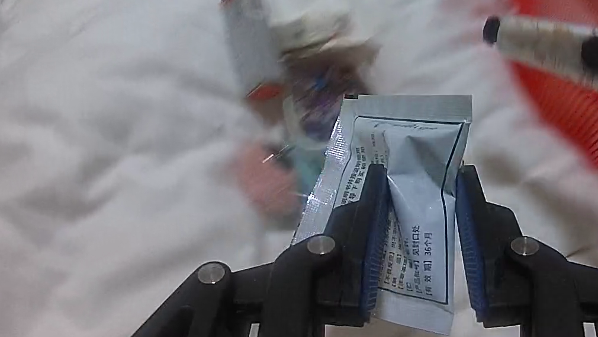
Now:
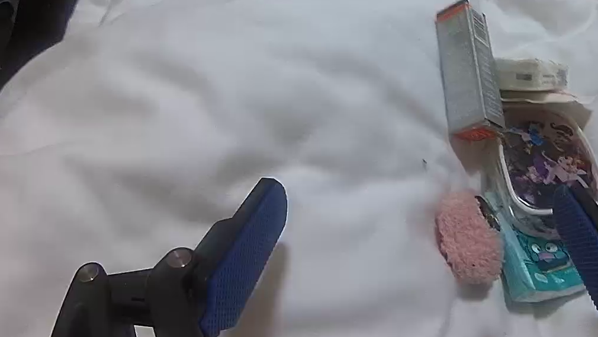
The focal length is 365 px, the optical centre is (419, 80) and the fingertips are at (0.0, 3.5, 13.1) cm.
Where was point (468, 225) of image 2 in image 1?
[259, 168]
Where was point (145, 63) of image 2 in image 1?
[17, 115]
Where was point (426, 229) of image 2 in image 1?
[228, 180]
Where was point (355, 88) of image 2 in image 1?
[157, 85]
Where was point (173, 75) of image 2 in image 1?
[37, 118]
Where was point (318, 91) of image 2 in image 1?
[131, 95]
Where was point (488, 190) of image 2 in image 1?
[287, 136]
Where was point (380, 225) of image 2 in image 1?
[188, 185]
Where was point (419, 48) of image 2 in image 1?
[209, 34]
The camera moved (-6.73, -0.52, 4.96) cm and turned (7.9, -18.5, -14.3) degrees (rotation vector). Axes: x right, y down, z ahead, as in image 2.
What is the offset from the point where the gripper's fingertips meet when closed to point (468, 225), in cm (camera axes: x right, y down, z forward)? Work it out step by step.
Match in image 1: (259, 168)
Lens distortion: too large to triangulate
Estimated depth ≈ 16.8 cm
Right of the camera ≈ 2.4 cm
Down from the camera ≈ 7.1 cm
Offset = (right, down, depth) - fingertips = (2.4, 7.1, 16.8) - (0.0, 3.5, 13.1) = (2.4, 3.6, 3.7) cm
Between the fingers? no
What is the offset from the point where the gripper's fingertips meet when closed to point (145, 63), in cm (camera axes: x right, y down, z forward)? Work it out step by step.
Match in image 1: (17, 115)
Lens distortion: too large to triangulate
Estimated depth ≈ 14.0 cm
Right of the camera ≈ -13.3 cm
Down from the camera ≈ -0.8 cm
Offset = (right, down, depth) - fingertips = (-13.3, -0.8, 14.0) - (0.0, 3.5, 13.1) = (-13.3, -4.3, 0.9) cm
Between the fingers? no
